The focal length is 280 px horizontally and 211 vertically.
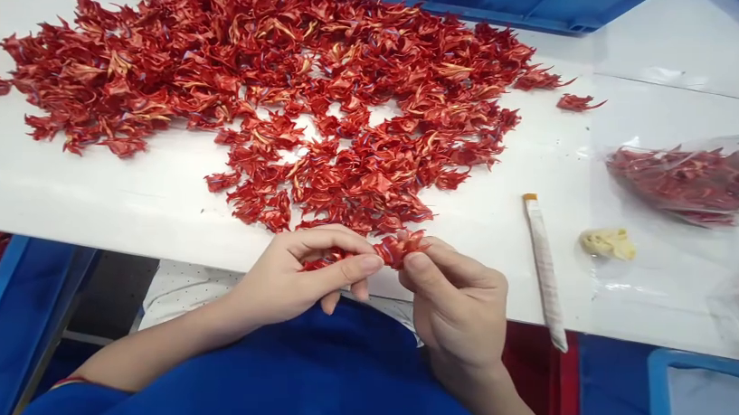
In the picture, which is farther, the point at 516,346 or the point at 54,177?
the point at 516,346

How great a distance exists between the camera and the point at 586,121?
1.264 feet

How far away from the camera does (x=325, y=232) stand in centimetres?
20.1

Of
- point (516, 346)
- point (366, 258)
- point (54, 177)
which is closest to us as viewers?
point (366, 258)

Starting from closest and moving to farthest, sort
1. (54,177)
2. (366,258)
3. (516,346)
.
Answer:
1. (366,258)
2. (54,177)
3. (516,346)

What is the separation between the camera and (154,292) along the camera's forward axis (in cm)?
32.5

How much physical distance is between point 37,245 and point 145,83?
1.158ft

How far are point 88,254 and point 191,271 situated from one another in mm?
262

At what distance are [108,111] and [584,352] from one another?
2.217 ft

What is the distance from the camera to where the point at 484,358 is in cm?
21.4

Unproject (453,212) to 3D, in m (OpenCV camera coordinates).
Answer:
(0.082, 0.005, 0.324)

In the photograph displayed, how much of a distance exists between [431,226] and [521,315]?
0.133m

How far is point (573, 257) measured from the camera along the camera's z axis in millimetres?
349

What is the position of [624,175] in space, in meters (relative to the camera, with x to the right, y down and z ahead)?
(0.261, -0.048, 0.369)

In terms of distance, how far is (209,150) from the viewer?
0.866 feet

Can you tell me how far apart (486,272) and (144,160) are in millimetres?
328

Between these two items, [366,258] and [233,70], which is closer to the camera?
[366,258]

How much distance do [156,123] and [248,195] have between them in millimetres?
143

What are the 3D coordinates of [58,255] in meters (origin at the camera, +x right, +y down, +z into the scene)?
(-0.482, 0.105, 0.355)

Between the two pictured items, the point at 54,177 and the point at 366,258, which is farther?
the point at 54,177

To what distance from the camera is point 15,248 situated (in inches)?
10.99

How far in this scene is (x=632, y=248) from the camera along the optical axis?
1.102 ft

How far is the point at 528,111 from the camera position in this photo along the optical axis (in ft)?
1.207
